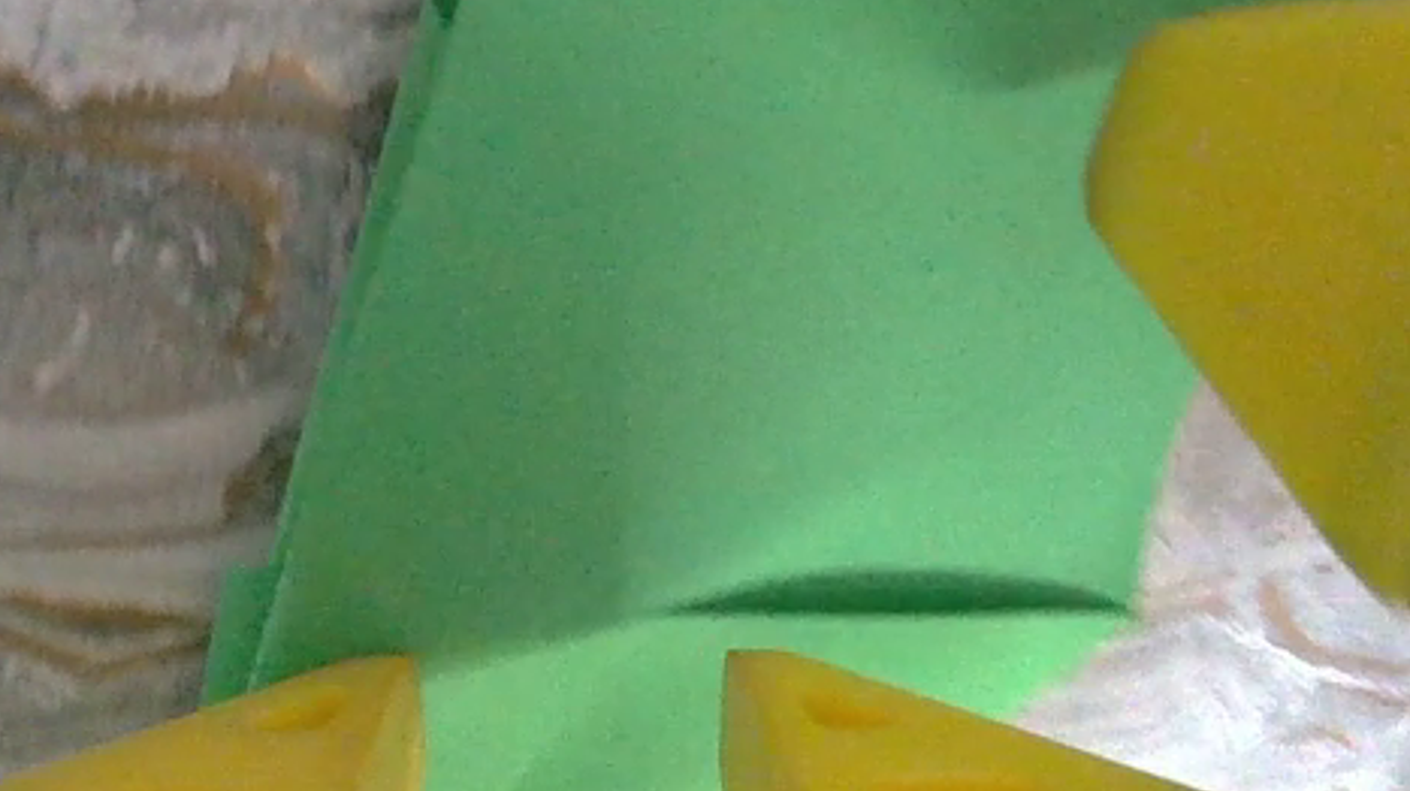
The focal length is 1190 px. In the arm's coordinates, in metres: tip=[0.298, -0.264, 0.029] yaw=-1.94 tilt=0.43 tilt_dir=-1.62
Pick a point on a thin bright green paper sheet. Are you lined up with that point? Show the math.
Thin bright green paper sheet: pixel (738, 315)
Going straight down, the gripper lands at: (514, 641)
Offset right in the picture: about 0.021 m
Offset up in the picture: about 0.027 m
Picture right, in the arm's axes = (cos(yaw), sin(yaw)) = (cos(-1.94), sin(-1.94)) = (-0.361, -0.933)
Picture up, in the arm's axes = (-sin(yaw), cos(yaw)) = (0.933, -0.361)
Move = offset right * picture right + offset up * picture up = 0.021 * (-0.361, -0.933) + 0.027 * (0.933, -0.361) = (0.018, -0.029) m
New position = tip + move = (0.298, -0.264) + (0.018, -0.029) = (0.316, -0.293) m
Length of the move = sqrt(0.018^2 + (-0.029)^2) = 0.034 m
Lined up (within 0.02 m)? 0.034 >= 0.02, so no
